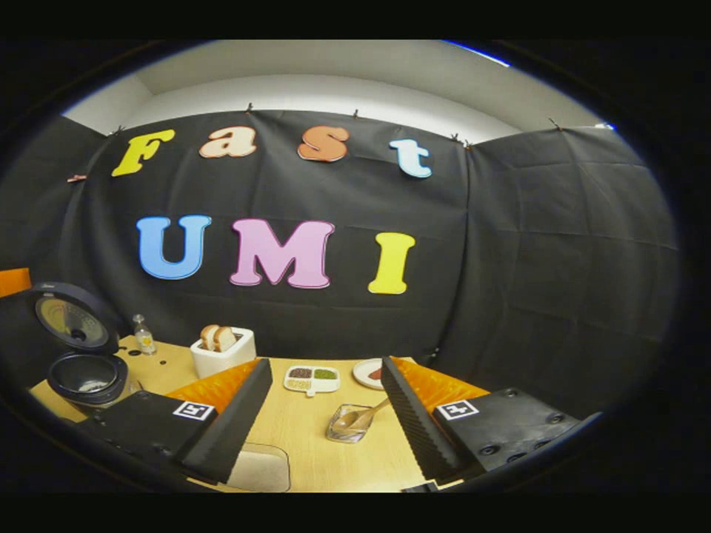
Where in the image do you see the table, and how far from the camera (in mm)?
[304, 429], 422 mm

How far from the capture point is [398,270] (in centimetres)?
92.9

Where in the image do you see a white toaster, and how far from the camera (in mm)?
[226, 358], 483 mm

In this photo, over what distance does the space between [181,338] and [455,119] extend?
6.264 feet

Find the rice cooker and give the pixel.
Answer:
[87,373]

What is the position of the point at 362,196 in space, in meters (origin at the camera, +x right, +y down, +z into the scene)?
(0.032, -0.304, 0.866)

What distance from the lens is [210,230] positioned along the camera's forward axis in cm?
73.6

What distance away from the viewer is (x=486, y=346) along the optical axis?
90.2 cm

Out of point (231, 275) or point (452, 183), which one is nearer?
point (231, 275)

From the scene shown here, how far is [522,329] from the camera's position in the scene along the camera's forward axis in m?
0.77

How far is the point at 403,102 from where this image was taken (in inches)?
37.97

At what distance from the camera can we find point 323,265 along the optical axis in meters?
0.85

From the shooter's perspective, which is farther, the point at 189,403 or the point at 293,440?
the point at 293,440

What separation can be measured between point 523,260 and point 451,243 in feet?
1.12

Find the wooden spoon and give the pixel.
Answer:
(369, 414)

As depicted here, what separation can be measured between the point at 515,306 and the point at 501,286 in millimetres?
123

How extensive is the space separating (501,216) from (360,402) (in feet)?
3.29

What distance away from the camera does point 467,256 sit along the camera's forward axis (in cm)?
100.7

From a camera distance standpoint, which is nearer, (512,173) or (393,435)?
(393,435)

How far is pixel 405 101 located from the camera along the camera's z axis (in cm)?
96.8

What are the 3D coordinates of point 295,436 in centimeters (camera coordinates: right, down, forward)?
(-12.1, 44.2, 39.3)
